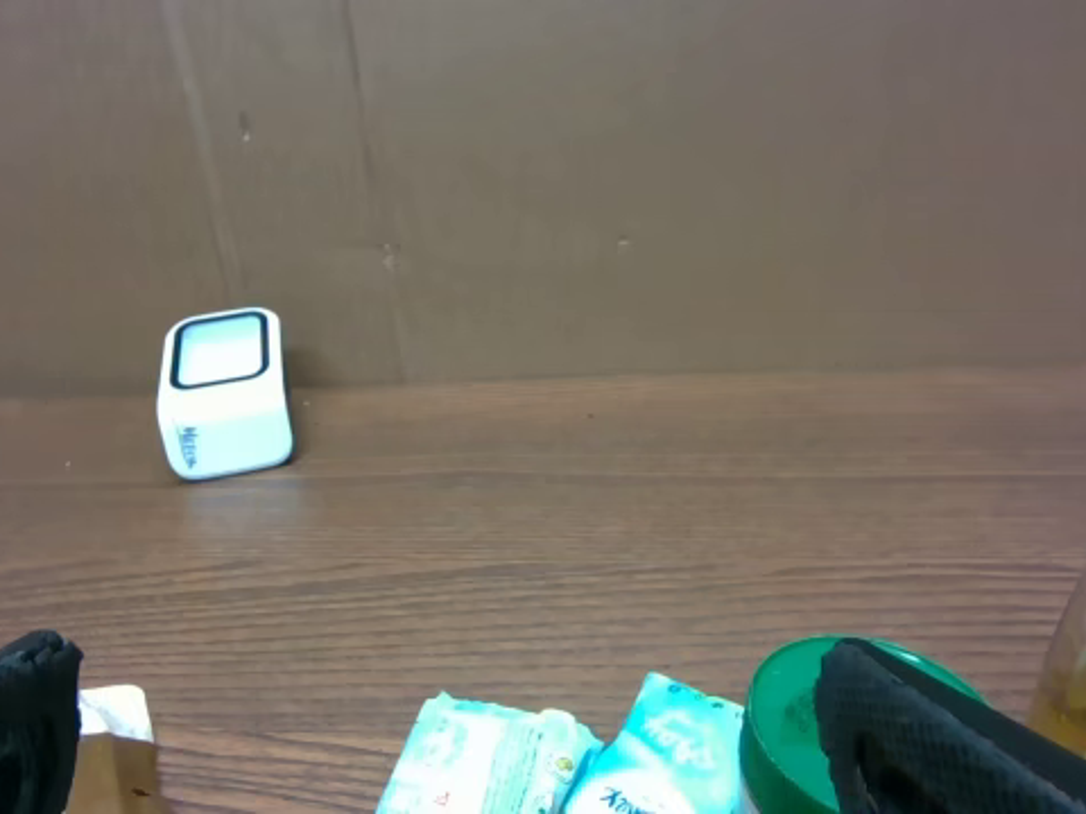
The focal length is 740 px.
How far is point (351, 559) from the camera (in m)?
0.426
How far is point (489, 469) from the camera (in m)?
0.502
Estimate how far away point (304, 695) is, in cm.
33.5
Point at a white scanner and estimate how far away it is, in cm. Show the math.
Location: (222, 394)
Opposite edges: (157, 402), (285, 386)
Size in the image = sqrt((285 - 157)^2 + (402 - 386)^2) = 129 px
Actual size ≈ 9.0 cm
Distance = focal length * actual size / size in the image = 740 * 9.0 / 129 = 51.6 cm
